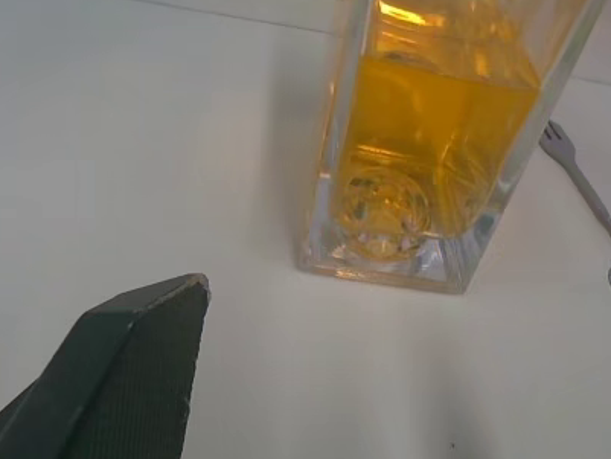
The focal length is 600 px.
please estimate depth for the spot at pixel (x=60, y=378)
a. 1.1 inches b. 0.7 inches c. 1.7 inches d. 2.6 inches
d
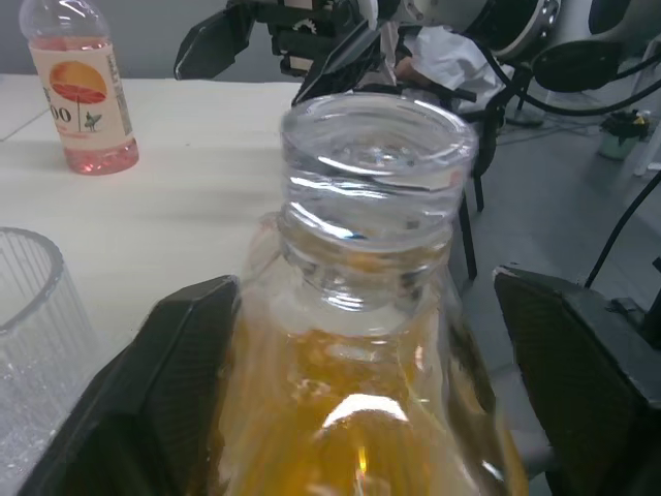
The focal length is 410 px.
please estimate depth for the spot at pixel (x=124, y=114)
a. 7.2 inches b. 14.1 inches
b
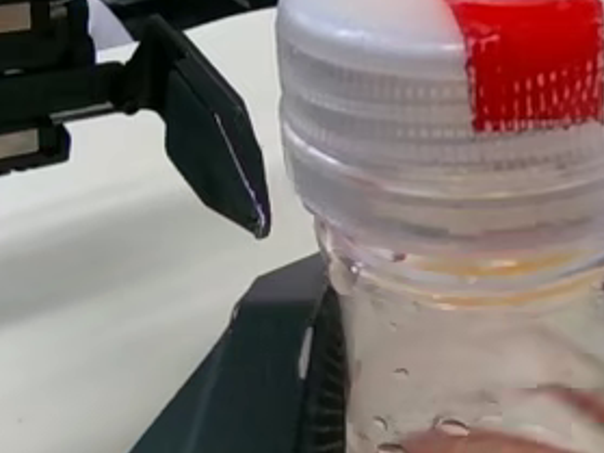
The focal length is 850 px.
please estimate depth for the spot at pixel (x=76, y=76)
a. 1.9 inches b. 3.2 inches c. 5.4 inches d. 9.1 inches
d
